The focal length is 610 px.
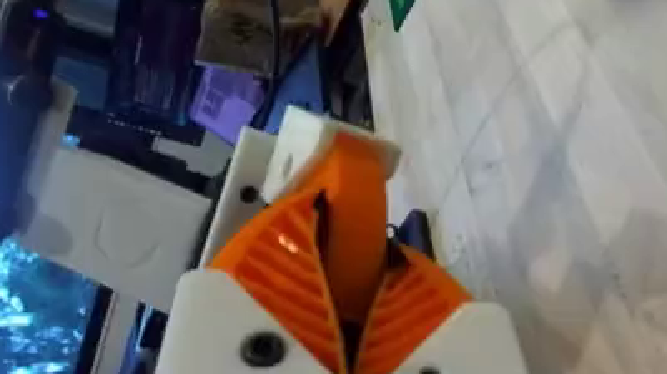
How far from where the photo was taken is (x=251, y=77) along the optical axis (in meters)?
1.943

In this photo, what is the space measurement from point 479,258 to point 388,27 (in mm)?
407

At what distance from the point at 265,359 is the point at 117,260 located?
0.609 feet

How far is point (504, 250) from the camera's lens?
39.2 centimetres

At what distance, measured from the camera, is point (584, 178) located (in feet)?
1.106

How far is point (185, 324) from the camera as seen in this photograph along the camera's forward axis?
0.144m

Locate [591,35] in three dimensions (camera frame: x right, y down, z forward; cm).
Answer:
(15.4, -9.1, 36.2)

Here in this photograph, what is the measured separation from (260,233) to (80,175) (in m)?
0.165

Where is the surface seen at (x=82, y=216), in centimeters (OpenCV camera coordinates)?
(-12.4, 1.5, 30.1)

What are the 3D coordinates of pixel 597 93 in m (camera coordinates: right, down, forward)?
(0.150, -0.053, 0.344)

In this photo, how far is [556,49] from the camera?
393mm

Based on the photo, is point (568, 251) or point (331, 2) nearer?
point (568, 251)

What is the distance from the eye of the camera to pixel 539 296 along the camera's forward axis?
13.70 inches

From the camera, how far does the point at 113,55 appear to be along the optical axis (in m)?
2.031

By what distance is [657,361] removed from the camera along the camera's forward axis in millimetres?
263

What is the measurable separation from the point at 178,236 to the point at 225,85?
177.2cm

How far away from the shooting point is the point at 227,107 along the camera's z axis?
6.751ft

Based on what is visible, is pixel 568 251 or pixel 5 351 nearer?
pixel 568 251

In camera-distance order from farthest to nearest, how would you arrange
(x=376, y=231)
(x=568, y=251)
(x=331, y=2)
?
(x=331, y=2)
(x=568, y=251)
(x=376, y=231)

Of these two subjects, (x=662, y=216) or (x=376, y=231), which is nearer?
(x=376, y=231)

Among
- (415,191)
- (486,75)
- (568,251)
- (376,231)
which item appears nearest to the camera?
(376,231)

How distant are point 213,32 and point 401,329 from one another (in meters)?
1.353

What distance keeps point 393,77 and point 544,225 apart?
1.193ft
